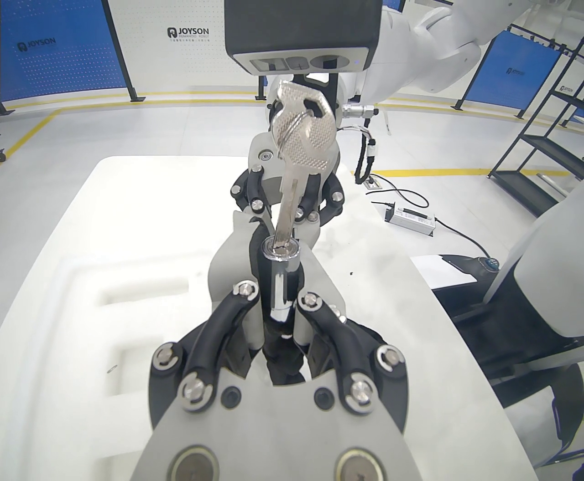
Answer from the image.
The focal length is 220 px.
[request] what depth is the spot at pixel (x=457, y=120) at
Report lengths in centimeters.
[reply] 274.2
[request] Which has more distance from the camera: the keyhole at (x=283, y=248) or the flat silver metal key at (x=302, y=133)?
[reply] keyhole
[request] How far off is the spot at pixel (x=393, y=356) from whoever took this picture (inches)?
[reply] 2.8
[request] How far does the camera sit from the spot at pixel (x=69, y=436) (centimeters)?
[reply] 16.0
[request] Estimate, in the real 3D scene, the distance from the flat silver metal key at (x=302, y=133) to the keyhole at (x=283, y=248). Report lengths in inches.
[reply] 1.9
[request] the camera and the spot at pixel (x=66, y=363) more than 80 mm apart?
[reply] Yes
